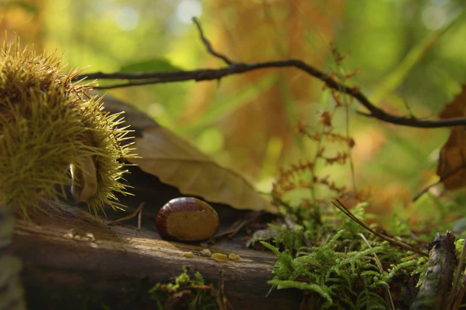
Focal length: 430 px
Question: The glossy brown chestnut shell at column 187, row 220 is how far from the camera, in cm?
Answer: 17.1

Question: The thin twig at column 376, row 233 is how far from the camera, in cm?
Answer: 16.4

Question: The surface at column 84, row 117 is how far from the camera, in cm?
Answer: 15.1

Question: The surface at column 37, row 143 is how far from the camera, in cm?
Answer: 13.8

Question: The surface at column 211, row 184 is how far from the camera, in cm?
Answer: 21.8

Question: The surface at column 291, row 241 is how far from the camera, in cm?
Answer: 18.3

